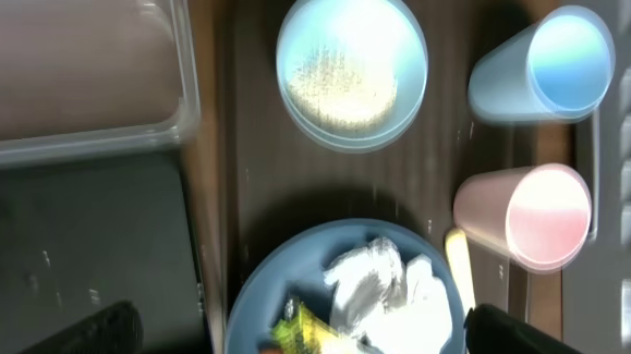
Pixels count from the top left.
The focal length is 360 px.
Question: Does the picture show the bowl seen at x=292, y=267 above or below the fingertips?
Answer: Above.

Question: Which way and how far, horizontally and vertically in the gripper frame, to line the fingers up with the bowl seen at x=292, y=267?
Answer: 0.009 m left, 0.114 m down.

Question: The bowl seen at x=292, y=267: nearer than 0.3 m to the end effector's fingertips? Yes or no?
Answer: Yes.

